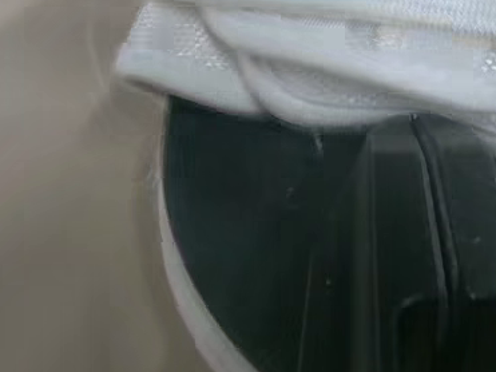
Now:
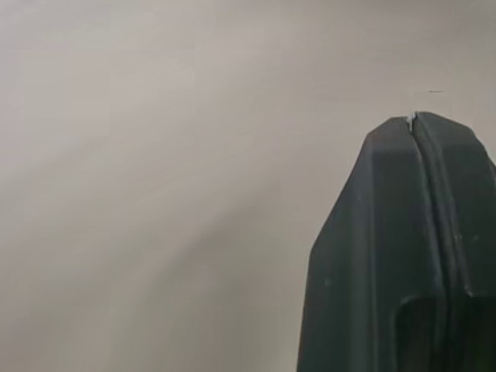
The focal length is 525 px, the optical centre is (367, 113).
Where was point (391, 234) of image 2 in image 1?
on the gripper
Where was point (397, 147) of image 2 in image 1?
on the gripper
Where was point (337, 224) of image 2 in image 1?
on the gripper
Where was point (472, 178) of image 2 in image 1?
on the gripper
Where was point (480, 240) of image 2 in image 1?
on the gripper
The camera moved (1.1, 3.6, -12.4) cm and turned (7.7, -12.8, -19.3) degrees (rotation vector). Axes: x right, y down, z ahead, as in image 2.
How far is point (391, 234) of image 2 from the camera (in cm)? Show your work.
In image 1: it moves with the camera, so can't triangulate
Depth ≈ 6.2 cm
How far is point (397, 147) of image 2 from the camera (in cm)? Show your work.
In image 1: it moves with the camera, so can't triangulate
Depth ≈ 7.5 cm
